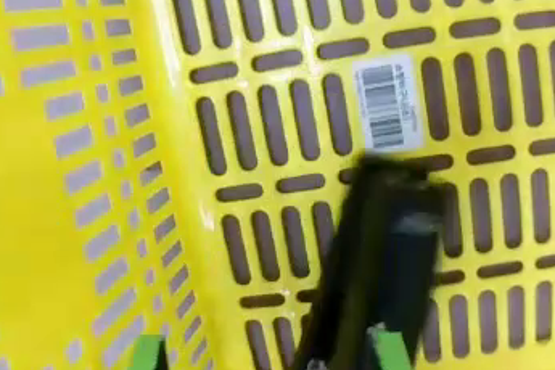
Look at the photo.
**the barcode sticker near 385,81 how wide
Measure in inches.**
Approx. 0.9 inches

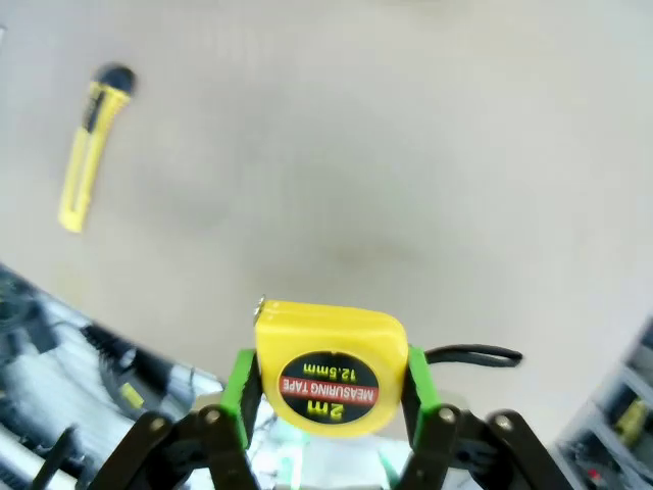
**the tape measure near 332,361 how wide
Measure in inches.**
Approx. 2.1 inches

